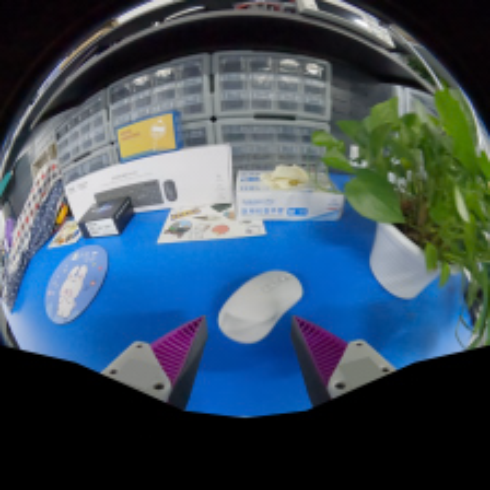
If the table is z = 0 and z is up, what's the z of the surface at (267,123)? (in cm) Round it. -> Roughly 18 cm
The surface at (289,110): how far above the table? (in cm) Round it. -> Roughly 22 cm
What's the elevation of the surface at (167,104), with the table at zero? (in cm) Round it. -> Roughly 26 cm
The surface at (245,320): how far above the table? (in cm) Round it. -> Roughly 3 cm
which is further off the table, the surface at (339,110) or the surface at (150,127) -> The surface at (339,110)
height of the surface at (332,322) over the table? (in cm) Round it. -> Roughly 0 cm
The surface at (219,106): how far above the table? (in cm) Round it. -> Roughly 23 cm
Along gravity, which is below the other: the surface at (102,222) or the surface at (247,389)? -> The surface at (247,389)
